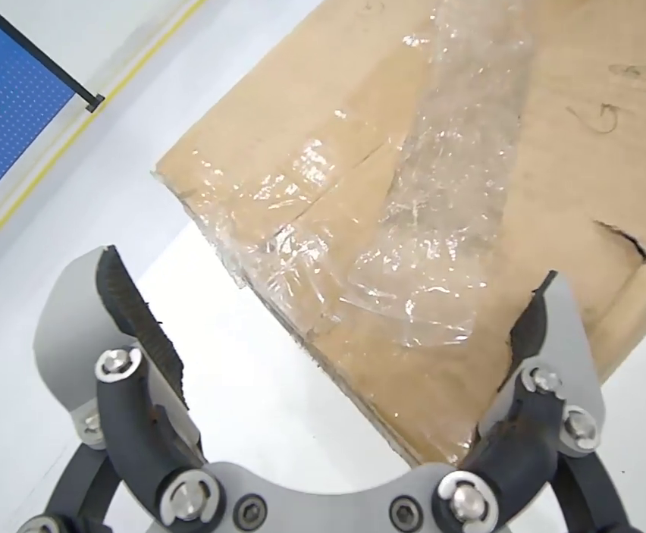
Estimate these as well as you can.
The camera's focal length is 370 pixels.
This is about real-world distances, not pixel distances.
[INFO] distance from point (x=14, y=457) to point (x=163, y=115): 66 inches
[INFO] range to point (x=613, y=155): 6 inches
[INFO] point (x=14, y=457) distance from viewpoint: 52 inches
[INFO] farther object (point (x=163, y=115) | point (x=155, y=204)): point (x=163, y=115)
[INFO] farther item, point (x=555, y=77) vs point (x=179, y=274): point (x=179, y=274)
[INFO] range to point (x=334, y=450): 10 inches
